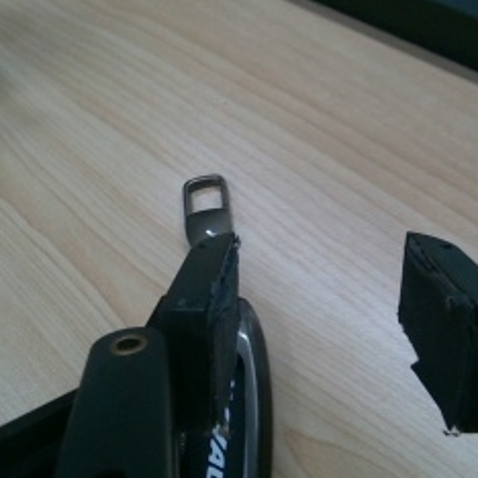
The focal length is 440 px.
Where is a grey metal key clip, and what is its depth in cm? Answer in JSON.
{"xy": [209, 221], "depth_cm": 19.9}
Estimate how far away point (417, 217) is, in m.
0.201
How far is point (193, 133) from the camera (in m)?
0.235
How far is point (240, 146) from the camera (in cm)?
22.8
